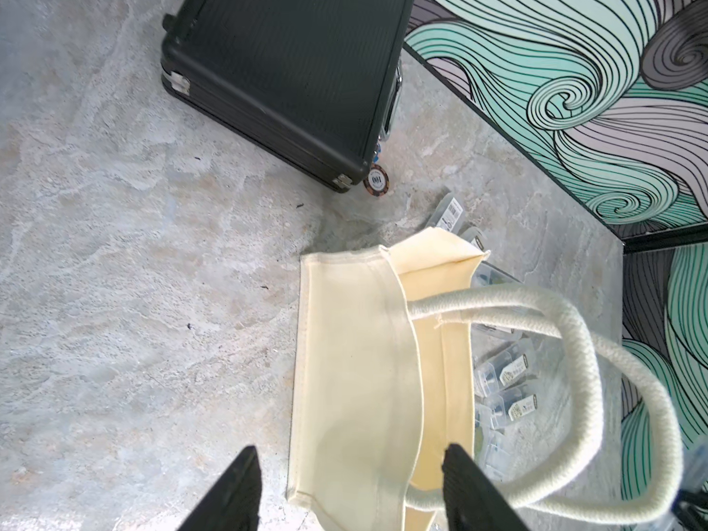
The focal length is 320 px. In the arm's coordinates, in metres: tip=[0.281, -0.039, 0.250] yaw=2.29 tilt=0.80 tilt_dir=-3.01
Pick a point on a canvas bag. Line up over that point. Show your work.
Canvas bag: at (391, 305)
Spot straight below the gripper: (224, 371)
Error right in the image: about 0.097 m
Error up in the image: about 0.052 m
Image right, in the arm's axes = (cos(yaw), sin(yaw)) = (cos(2.29), sin(2.29)) = (-0.659, 0.752)
Image up, in the arm's axes = (-sin(yaw), cos(yaw)) = (-0.752, -0.659)
Move = error right * image right + error up * image up = 0.097 * (-0.659, 0.752) + 0.052 * (-0.752, -0.659) = (-0.103, 0.039) m
Goal = tip + move = (0.281, -0.039) + (-0.103, 0.039) = (0.178, 0.000) m
Length of the move = sqrt((-0.103)^2 + 0.039^2) = 0.110 m
Lined up before the move (within 0.02 m)? 0.110 >= 0.02, so no
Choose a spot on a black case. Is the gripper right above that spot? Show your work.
Black case: at (279, 57)
Spot straight below the gripper: (224, 371)
Error right in the image: about 0.025 m
Error up in the image: about 0.284 m
Image right, in the arm's axes = (cos(yaw), sin(yaw)) = (cos(2.29), sin(2.29)) = (-0.659, 0.752)
Image up, in the arm's axes = (-sin(yaw), cos(yaw)) = (-0.752, -0.659)
Move = error right * image right + error up * image up = 0.025 * (-0.659, 0.752) + 0.284 * (-0.752, -0.659) = (-0.230, -0.168) m
Goal = tip + move = (0.281, -0.039) + (-0.230, -0.168) = (0.051, -0.207) m
Length of the move = sqrt((-0.230)^2 + (-0.168)^2) = 0.285 m
Lined up (within 0.02 m)? 0.285 >= 0.02, so no
